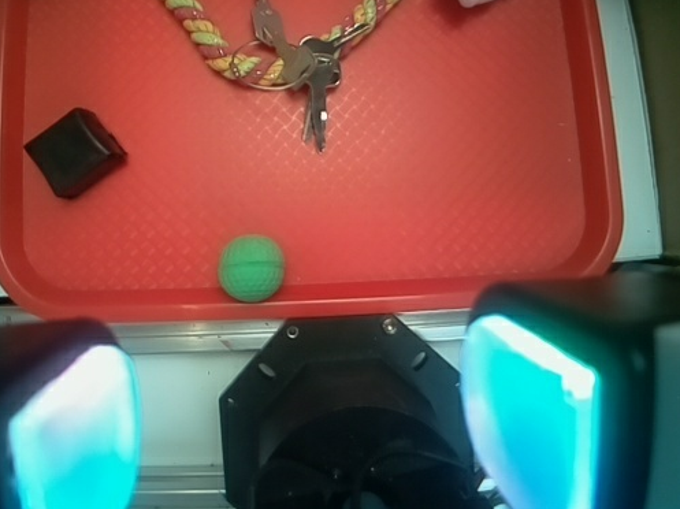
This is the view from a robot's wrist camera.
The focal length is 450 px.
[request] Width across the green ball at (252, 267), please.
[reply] ~3.9 centimetres
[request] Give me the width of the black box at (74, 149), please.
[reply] ~4.9 centimetres
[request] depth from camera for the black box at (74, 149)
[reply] ~27.8 centimetres
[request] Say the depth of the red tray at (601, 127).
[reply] ~29.2 centimetres
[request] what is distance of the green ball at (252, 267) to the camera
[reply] ~26.3 centimetres
